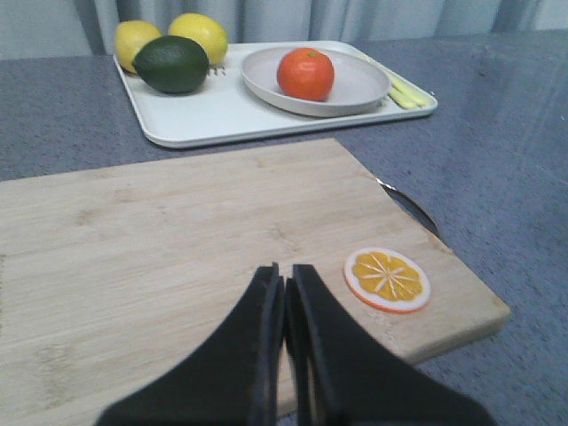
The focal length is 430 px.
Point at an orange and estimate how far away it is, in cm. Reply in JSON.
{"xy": [306, 73], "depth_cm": 51.1}
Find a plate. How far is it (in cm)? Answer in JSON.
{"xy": [361, 84], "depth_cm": 61.9}
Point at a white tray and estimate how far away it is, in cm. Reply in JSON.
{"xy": [222, 113], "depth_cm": 51.2}
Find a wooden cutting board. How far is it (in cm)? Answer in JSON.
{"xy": [127, 261], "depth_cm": 29.3}
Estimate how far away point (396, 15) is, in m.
0.843
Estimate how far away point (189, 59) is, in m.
0.506
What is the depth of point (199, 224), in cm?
33.0
